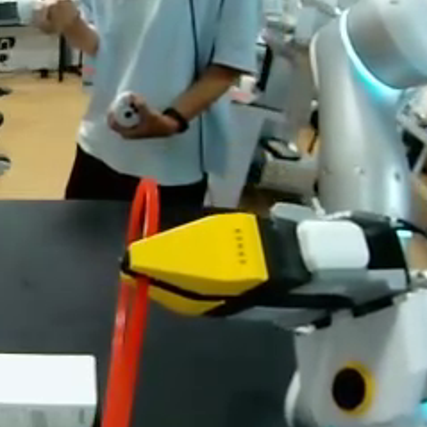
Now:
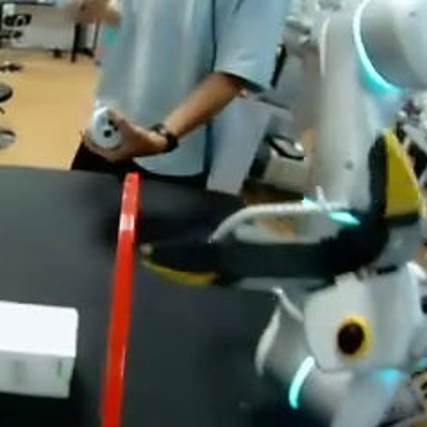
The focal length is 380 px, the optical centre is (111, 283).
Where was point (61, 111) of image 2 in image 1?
[53, 133]
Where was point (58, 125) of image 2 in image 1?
[51, 147]
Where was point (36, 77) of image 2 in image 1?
[25, 100]
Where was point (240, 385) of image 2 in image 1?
[259, 399]
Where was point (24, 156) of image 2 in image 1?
[20, 182]
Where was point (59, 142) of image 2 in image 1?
[53, 164]
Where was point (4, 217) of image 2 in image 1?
[9, 255]
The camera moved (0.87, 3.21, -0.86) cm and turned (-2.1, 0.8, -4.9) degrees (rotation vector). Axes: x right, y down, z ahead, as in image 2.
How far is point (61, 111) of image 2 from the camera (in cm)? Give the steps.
Same point in image 1: (53, 133)
Lens distortion: too large to triangulate
Depth by eye ≈ 285.6 cm
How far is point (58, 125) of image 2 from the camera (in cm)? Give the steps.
Same point in image 1: (51, 147)
Lens distortion: too large to triangulate
Depth by eye ≈ 266.6 cm
